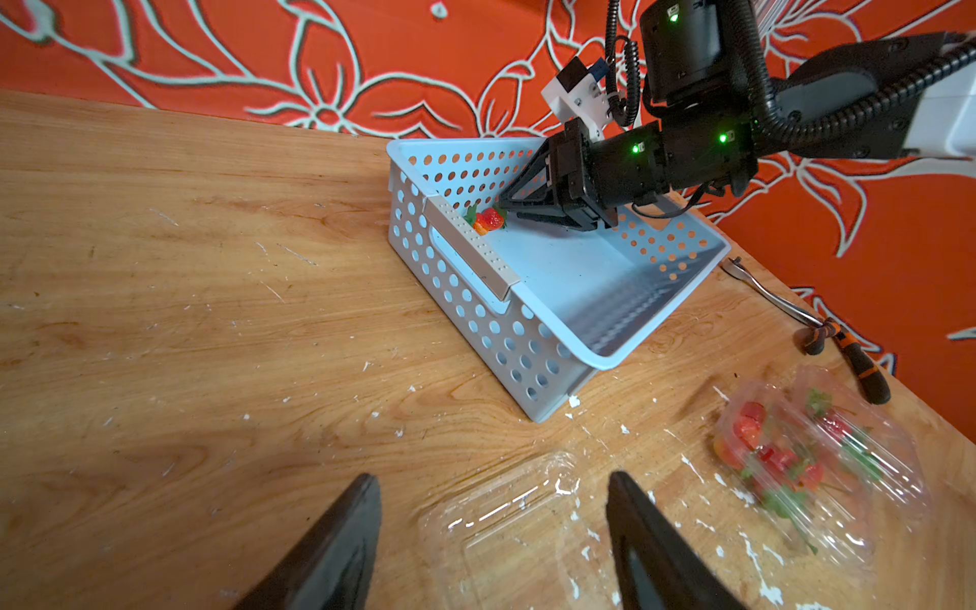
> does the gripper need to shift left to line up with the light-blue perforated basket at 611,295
No.
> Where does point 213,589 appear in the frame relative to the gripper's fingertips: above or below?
Below.
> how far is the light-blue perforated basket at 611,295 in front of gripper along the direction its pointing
26.3 cm.
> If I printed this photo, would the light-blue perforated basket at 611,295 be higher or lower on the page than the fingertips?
Higher.
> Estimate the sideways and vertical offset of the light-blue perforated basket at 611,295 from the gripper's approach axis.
12.7 cm to the right, 7.7 cm down.
